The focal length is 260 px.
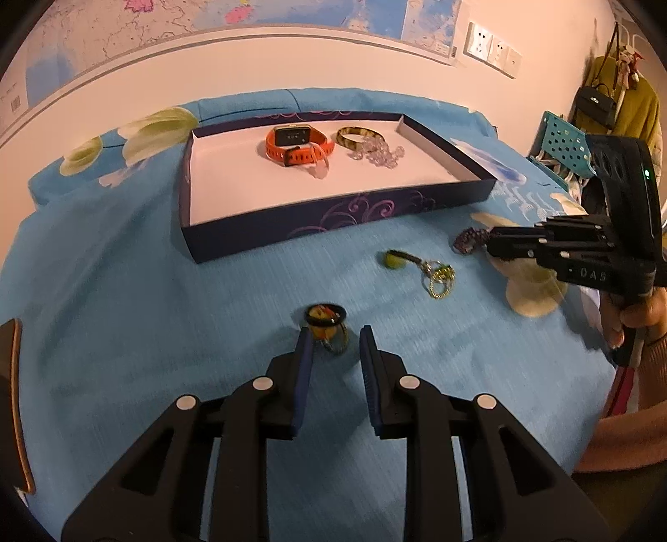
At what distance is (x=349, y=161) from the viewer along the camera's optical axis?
0.256m

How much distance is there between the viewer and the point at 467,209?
23.3cm

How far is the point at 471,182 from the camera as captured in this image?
212mm

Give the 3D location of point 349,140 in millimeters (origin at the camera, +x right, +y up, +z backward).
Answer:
(16, 150, -273)

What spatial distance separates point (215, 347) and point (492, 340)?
6.59 inches

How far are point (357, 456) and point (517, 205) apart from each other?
329mm

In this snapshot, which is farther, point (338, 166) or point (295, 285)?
point (338, 166)

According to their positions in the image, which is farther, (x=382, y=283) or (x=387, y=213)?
(x=387, y=213)

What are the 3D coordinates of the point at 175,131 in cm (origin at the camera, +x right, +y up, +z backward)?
(-22.6, 19.4, -27.2)

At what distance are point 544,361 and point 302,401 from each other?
173 millimetres

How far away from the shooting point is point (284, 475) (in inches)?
3.36

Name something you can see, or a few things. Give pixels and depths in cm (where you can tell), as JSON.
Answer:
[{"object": "amber stone", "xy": [329, 331], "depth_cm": 13.0}, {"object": "teal perforated rack", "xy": [559, 142]}, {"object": "blue floral cloth", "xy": [167, 313], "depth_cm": 12.6}]

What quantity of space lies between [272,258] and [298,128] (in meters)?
0.174

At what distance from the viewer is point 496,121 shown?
54.9cm

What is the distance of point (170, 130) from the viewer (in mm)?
266

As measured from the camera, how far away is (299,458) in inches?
3.61

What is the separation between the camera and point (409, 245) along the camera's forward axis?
18.7cm

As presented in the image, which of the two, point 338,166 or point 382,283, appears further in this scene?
point 338,166
